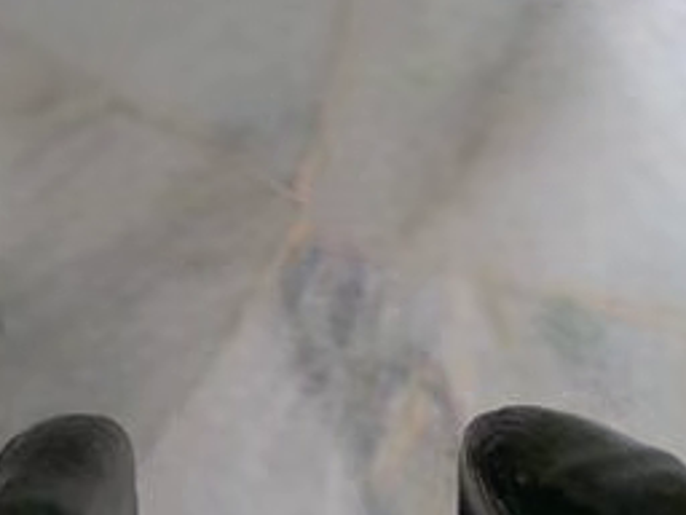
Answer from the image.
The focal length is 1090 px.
Query: Can you tell how far the surface at (x=336, y=360) is from the camera (inches)?
Result: 27.9
Query: distance camera the surface at (x=633, y=266)
Give it in inches.
Result: 28.9
Query: The surface at (x=647, y=9): less than 13 inches from camera? Return a boolean.
Result: False
Query: Range to the surface at (x=221, y=366) (inches)?
Result: 27.9
Query: For the log: distance between the surface at (x=336, y=360) and the surface at (x=633, y=266) (inches)?
Result: 7.9
Query: Could you tell me how far apart the surface at (x=647, y=9) and the surface at (x=204, y=205) really are (inches)?
Result: 12.9
